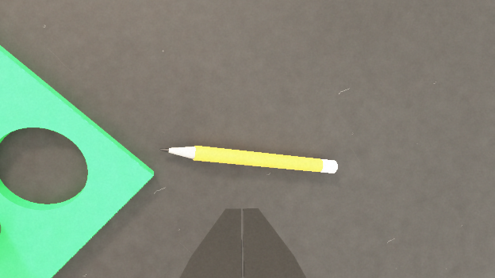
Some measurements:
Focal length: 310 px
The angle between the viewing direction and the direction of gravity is 21 deg.
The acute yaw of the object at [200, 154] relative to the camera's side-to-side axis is 11 deg.
